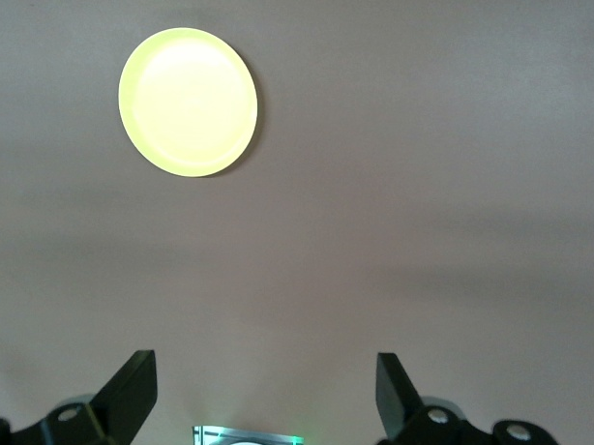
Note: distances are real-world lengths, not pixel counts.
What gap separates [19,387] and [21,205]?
0.34 meters

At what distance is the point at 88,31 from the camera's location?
485 millimetres

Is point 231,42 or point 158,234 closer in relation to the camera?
point 231,42

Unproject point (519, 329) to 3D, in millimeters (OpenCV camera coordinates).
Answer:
(331, 159, 551)

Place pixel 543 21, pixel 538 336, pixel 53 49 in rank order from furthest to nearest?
pixel 538 336
pixel 53 49
pixel 543 21

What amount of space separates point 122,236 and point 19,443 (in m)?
0.50

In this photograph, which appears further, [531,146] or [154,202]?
[154,202]

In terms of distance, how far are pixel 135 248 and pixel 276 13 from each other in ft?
1.26

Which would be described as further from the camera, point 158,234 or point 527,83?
point 158,234

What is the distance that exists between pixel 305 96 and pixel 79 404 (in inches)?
17.37

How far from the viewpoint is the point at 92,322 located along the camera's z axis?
0.61 metres

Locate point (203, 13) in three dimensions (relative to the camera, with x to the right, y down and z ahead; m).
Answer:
(-0.118, -0.263, 0.469)

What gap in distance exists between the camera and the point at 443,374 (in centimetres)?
58.3

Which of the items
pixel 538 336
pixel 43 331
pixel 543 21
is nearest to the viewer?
pixel 543 21

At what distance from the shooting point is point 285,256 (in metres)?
0.55

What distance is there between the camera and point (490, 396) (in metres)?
0.59

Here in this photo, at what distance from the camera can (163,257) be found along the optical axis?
56.6 centimetres

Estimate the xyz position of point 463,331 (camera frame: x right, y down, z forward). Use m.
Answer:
(0.251, 0.164, 0.560)

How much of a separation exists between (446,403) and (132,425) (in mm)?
599

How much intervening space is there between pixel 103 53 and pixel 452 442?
568 mm

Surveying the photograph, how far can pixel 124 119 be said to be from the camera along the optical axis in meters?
0.49

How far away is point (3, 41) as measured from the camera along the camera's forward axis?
0.50m

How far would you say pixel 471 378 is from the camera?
581 mm
